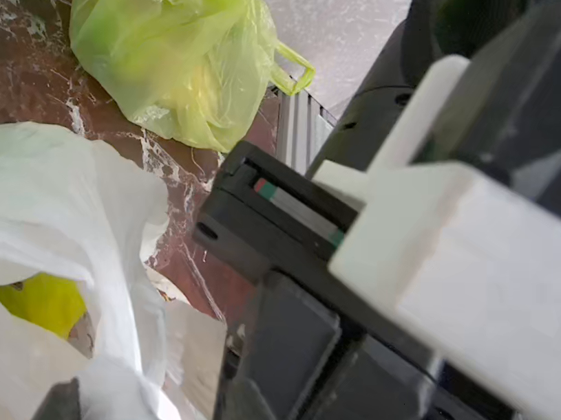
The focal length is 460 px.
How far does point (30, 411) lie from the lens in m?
0.15

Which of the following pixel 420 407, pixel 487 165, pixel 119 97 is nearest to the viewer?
pixel 487 165

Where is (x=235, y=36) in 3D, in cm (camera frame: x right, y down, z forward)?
(-4.2, -15.2, 41.9)

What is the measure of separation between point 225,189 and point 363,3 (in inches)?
24.56

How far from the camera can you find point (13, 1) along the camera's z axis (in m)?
0.38

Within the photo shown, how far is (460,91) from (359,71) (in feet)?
2.36

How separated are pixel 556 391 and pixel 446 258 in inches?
0.66

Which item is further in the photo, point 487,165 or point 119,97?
point 119,97

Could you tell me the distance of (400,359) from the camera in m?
0.13

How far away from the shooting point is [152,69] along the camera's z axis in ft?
1.36

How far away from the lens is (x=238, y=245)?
0.13 metres

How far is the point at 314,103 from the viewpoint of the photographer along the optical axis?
793 mm

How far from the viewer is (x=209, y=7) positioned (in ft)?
1.33

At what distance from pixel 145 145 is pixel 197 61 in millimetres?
98

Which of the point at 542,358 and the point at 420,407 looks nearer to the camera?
the point at 542,358

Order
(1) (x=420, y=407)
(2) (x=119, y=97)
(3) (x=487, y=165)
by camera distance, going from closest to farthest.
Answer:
(3) (x=487, y=165), (1) (x=420, y=407), (2) (x=119, y=97)

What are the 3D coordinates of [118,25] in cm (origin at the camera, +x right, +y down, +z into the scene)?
(-14.5, -15.8, 38.5)

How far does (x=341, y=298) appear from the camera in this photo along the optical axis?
0.13 m

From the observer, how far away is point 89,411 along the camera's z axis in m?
0.09

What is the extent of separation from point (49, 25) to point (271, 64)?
228mm

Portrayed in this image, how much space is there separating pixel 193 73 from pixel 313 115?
366 millimetres

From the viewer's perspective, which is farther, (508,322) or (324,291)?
(324,291)

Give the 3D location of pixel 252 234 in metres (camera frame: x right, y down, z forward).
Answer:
(-0.009, 0.006, 0.132)
